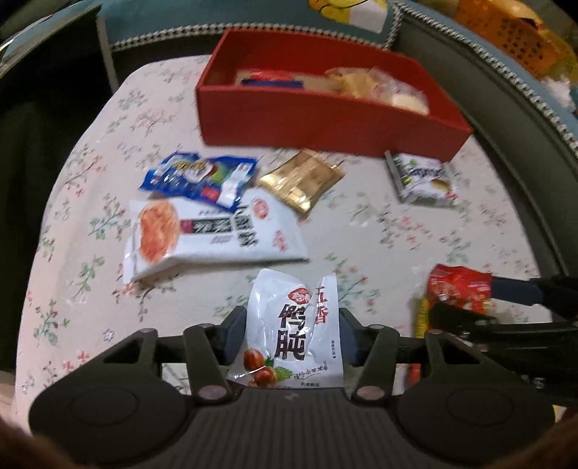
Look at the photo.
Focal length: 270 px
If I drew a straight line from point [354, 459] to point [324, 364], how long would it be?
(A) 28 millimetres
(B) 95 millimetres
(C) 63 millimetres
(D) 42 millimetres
(B) 95 millimetres
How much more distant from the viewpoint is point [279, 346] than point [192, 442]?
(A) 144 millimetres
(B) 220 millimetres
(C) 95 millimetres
(C) 95 millimetres
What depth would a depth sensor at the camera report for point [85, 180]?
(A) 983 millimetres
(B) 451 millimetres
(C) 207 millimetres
(C) 207 millimetres
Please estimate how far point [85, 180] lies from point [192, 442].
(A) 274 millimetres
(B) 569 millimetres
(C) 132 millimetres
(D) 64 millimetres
(A) 274 millimetres
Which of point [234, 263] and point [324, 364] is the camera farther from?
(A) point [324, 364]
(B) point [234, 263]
(B) point [234, 263]
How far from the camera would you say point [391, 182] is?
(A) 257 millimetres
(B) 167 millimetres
(A) 257 millimetres
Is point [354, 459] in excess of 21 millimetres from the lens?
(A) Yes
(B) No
(A) Yes
